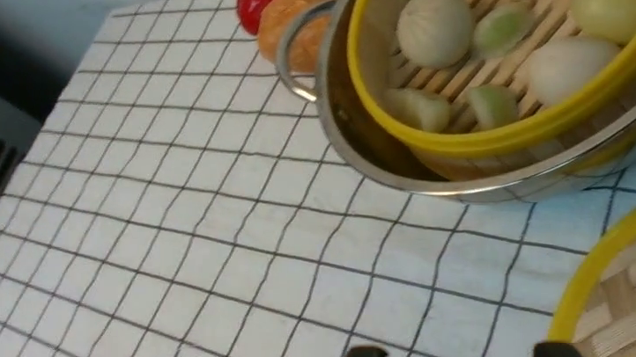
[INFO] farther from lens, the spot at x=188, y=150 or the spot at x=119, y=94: spot at x=119, y=94
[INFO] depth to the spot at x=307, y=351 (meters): 0.519
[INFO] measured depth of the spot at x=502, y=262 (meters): 0.454
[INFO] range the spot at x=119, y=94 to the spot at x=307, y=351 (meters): 0.459
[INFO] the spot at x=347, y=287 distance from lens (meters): 0.525
